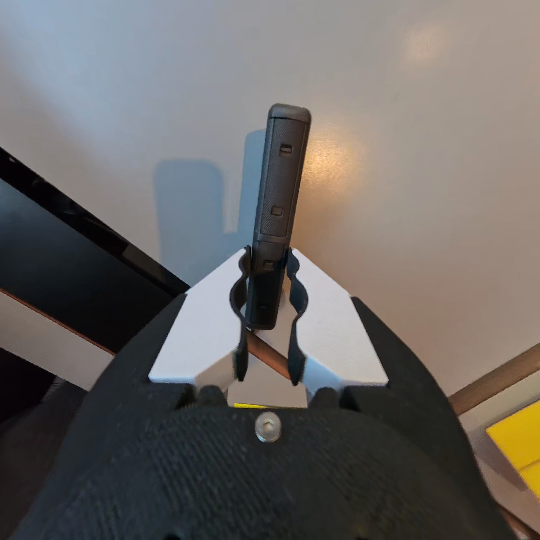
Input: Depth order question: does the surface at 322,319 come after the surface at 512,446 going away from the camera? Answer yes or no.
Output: no
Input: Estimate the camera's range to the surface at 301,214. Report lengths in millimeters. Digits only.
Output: 185
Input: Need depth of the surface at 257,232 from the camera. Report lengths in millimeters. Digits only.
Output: 129
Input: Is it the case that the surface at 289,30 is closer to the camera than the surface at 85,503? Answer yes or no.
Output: no
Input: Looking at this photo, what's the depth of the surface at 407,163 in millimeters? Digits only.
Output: 177
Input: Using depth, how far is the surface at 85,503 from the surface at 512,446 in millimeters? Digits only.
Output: 461
